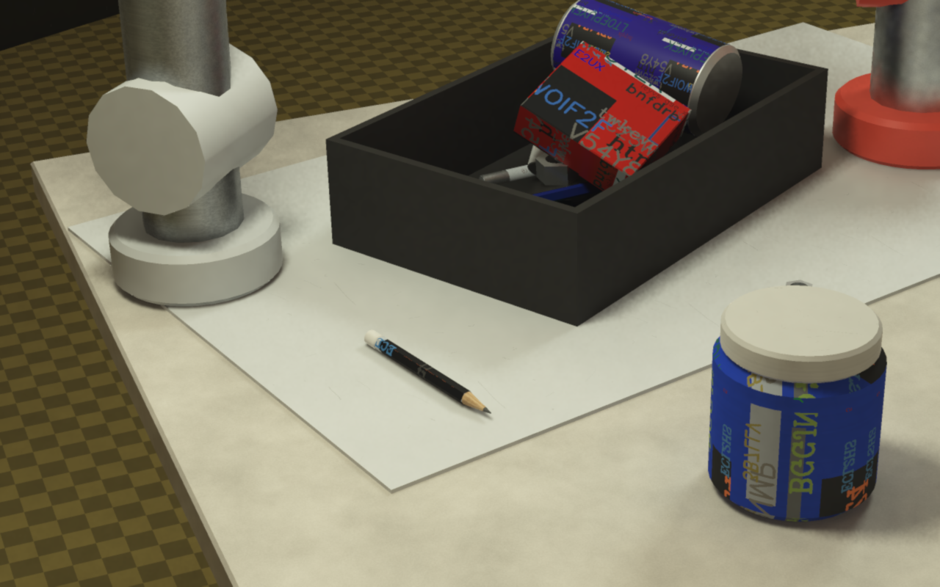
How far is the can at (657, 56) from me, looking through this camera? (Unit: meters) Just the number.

1.23

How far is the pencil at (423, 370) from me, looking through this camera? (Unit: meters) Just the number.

1.03

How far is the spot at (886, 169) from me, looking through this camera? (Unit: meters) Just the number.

1.29

